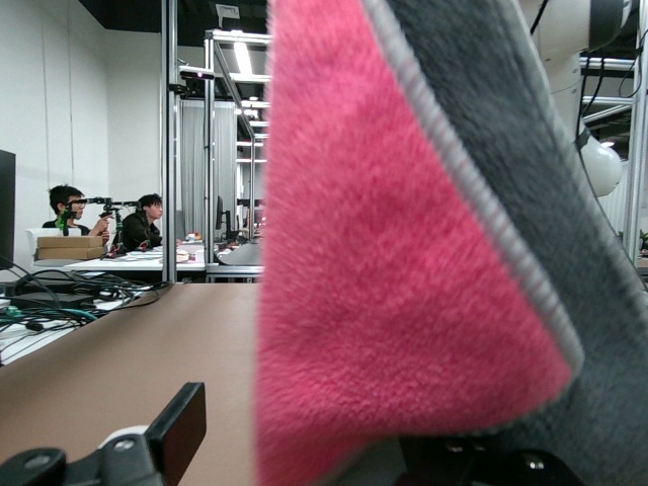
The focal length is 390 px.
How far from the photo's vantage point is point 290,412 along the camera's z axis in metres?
0.10

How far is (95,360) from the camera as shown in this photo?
2.081 ft

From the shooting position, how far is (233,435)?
16.63 inches

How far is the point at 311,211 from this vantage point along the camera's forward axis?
3.99 inches

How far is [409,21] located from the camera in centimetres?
9.7

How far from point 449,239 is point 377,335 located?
0.03 m

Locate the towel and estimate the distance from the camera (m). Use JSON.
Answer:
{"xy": [384, 304], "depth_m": 0.098}

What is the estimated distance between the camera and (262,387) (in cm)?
10.5

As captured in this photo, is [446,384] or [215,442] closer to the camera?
[446,384]

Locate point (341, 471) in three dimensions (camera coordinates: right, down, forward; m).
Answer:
(0.004, 0.059, 0.103)

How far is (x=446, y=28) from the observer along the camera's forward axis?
96 millimetres

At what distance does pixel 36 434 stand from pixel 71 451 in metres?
0.06

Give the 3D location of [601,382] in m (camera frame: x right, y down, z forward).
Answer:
(0.073, 0.036, 0.103)

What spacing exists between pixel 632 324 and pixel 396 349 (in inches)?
2.50

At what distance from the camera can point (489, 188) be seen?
0.313 feet

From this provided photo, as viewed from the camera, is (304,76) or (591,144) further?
(591,144)

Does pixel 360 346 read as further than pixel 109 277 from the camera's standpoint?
No

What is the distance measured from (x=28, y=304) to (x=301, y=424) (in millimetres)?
1062
